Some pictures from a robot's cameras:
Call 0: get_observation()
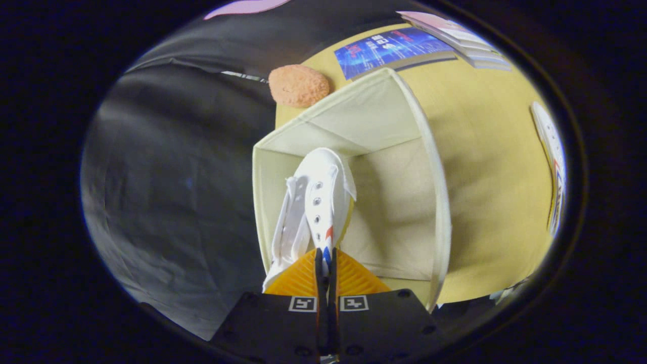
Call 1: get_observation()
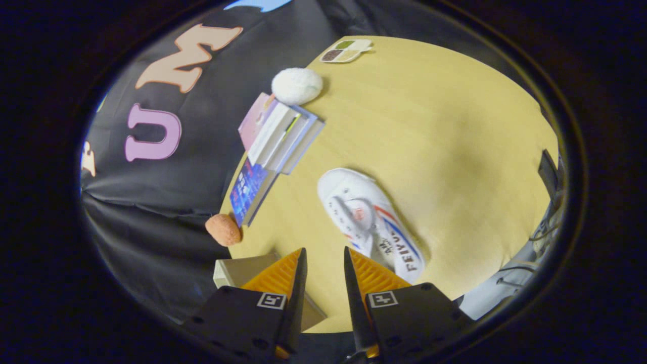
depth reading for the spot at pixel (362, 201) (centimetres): 22
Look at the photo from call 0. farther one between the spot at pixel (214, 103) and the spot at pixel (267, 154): spot at pixel (214, 103)
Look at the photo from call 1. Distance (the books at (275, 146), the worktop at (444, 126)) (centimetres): 34
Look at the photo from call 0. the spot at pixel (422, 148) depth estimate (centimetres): 21
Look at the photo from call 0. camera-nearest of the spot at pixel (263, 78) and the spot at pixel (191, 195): spot at pixel (191, 195)
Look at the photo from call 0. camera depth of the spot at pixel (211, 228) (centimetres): 44
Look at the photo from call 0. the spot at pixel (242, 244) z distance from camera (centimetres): 51
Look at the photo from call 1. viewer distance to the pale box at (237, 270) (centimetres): 27
